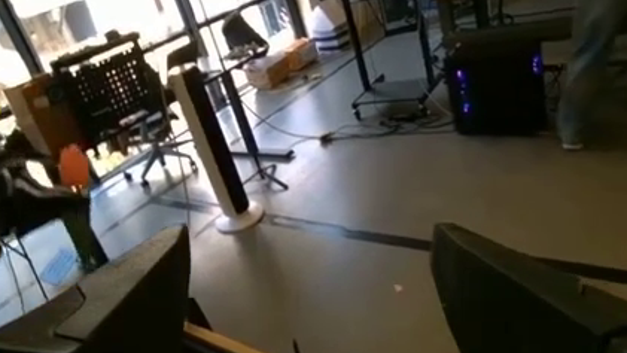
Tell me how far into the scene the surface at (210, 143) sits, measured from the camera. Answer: ~8.5 feet.
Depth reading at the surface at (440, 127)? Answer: ~10.4 feet.
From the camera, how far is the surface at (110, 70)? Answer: ~7.4 feet.
